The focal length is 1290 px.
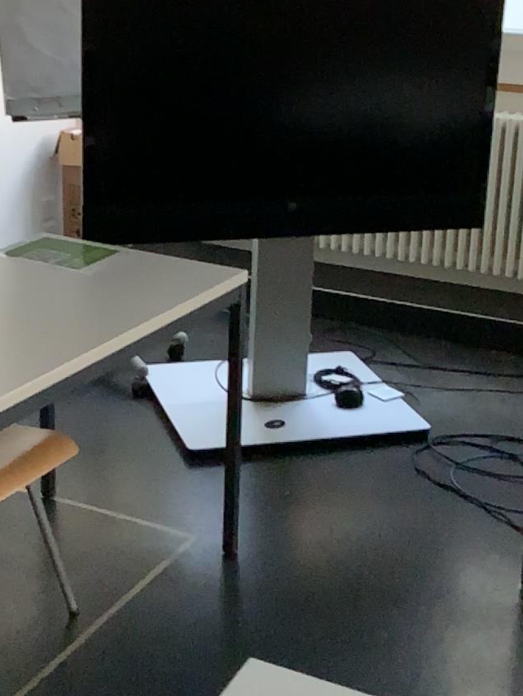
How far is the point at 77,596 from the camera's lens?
300cm

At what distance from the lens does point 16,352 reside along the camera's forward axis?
2454mm

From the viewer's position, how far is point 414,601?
3072 mm

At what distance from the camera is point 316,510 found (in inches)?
138

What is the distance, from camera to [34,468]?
241 centimetres

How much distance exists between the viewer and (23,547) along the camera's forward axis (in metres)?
3.19

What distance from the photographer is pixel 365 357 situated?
455cm

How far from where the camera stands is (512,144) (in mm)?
4696

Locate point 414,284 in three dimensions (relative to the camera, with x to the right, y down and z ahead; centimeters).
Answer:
(57, -24, 485)

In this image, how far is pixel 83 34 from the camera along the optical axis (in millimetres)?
3702
